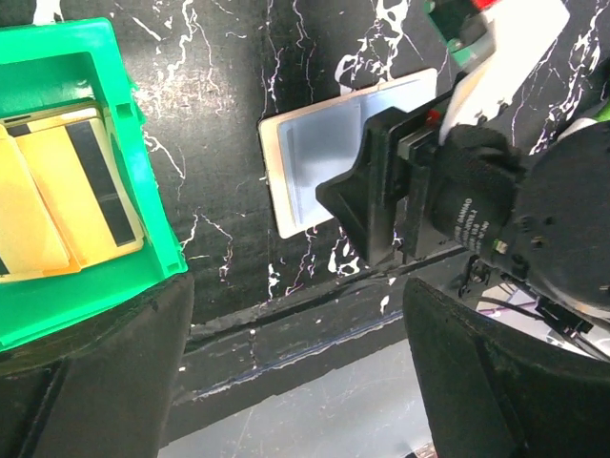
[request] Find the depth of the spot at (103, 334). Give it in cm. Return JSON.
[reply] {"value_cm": 8.8}
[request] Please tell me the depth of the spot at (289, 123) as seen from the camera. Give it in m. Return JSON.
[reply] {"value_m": 0.299}
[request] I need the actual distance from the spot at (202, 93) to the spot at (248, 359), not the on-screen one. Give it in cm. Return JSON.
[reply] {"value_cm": 27.4}
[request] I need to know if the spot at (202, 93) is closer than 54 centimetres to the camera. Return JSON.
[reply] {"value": true}
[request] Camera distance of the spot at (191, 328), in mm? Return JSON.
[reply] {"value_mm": 364}
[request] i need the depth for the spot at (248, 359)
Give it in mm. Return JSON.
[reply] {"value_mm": 425}
